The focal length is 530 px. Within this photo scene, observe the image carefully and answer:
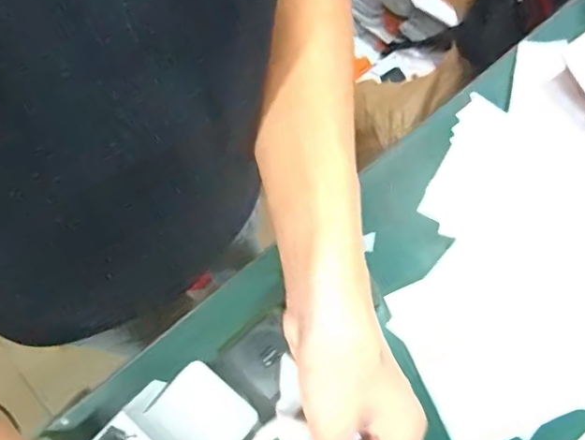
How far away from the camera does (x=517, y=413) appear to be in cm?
58.8

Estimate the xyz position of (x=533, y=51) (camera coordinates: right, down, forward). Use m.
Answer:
(0.319, -0.217, 0.725)

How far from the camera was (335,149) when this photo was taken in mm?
321

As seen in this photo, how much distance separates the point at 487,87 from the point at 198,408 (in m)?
0.543

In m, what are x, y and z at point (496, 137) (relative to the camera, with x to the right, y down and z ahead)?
(0.290, -0.113, 0.759)

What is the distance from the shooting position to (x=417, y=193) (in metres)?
0.662

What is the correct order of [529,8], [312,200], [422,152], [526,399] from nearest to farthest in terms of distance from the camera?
[312,200], [526,399], [422,152], [529,8]

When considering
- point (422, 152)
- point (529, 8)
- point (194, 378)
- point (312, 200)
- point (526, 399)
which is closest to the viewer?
point (312, 200)

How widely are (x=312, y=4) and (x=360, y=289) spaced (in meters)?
0.171

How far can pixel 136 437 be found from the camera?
0.460m

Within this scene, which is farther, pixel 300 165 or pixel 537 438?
pixel 537 438

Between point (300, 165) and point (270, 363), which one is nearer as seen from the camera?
point (300, 165)

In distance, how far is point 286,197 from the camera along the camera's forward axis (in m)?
0.337

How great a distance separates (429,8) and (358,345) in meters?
1.079

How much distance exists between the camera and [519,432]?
567 millimetres

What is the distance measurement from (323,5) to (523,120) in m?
0.501

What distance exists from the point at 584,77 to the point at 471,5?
1.978 ft

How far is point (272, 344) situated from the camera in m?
0.555

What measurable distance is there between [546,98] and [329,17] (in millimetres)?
498

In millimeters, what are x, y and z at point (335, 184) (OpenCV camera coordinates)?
(26, -19, 317)

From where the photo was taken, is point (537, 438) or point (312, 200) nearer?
point (312, 200)

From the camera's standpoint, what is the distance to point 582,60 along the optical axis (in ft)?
2.162

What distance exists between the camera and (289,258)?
1.077 feet
